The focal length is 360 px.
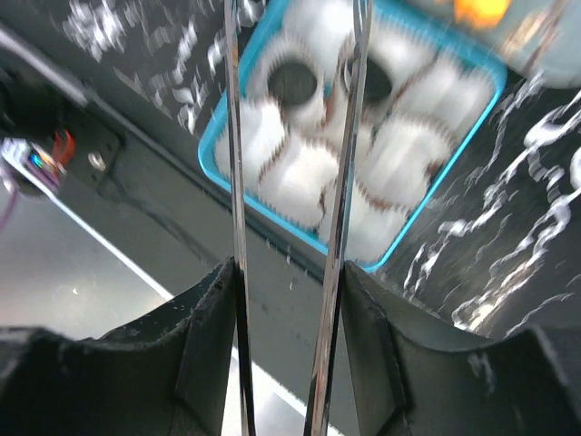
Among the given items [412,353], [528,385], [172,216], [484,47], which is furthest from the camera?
[172,216]

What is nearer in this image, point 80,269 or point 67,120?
point 67,120

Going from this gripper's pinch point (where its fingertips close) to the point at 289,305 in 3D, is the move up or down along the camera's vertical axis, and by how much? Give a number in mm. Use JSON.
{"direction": "down", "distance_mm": 67}

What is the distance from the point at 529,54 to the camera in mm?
283

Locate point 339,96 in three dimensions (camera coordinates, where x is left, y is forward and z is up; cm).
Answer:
(-3.9, 30.3, 10.7)

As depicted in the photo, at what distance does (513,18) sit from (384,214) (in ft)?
0.612

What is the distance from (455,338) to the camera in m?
0.070

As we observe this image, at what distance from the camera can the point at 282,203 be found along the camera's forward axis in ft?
1.056

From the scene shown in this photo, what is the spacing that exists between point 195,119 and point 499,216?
0.304 meters

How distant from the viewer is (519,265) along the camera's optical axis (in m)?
0.310

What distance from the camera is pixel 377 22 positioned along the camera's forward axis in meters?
0.290

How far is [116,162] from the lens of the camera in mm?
393

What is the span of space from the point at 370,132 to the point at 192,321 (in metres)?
0.256

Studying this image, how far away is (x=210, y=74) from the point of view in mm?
355

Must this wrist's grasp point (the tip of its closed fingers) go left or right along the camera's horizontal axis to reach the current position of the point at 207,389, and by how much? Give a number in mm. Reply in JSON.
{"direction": "left", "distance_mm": 21}

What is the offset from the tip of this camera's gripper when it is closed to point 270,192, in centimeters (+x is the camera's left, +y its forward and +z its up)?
(2.0, 17.6, 4.6)

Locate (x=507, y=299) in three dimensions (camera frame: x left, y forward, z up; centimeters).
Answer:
(-19.2, 31.6, -6.9)

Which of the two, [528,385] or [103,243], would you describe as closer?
[528,385]

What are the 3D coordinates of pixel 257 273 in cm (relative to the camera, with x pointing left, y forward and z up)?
(3.8, 36.9, -5.4)

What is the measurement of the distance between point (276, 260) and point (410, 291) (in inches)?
5.28

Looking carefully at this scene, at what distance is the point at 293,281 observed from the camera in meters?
0.362

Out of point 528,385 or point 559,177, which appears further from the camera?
point 559,177

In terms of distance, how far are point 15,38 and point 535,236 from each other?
1.913ft

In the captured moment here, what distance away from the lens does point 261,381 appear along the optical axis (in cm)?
38.5

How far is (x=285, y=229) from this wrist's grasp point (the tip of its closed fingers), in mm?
213

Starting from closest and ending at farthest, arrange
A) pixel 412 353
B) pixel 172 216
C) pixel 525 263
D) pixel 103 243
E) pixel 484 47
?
pixel 412 353
pixel 484 47
pixel 525 263
pixel 172 216
pixel 103 243

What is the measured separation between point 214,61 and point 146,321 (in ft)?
1.072
